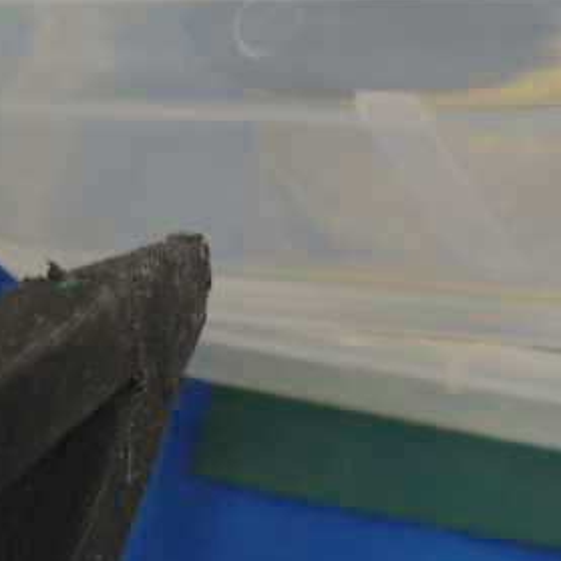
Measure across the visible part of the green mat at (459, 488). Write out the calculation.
Real size ≈ 2.2 cm
Edge pixels: (452, 530), (470, 435)
Apparent size = √((470 − 452)² + (530 − 435)²) = 97 px
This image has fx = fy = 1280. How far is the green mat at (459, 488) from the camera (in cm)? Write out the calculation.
Depth = focal length × real size / apparent size = 1280 × 2.2 / 97 = 29.0 cm
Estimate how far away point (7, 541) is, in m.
0.129
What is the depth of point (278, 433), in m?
0.301
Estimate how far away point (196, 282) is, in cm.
16.0
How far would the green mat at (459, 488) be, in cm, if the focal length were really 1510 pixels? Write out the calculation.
Depth = focal length × real size / apparent size = 1510 × 2.2 / 97 = 34.2 cm
